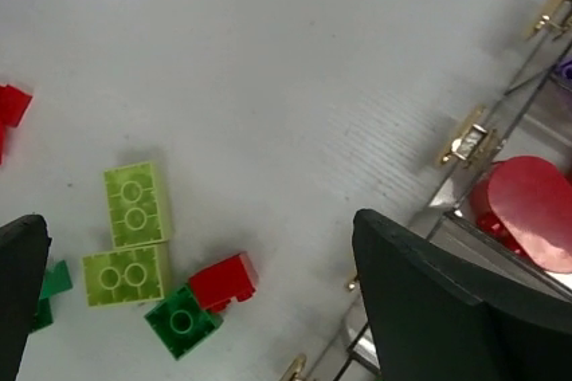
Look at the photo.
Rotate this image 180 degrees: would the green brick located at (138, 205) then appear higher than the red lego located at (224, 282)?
no

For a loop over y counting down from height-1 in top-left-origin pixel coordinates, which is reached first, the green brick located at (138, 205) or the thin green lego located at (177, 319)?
the thin green lego

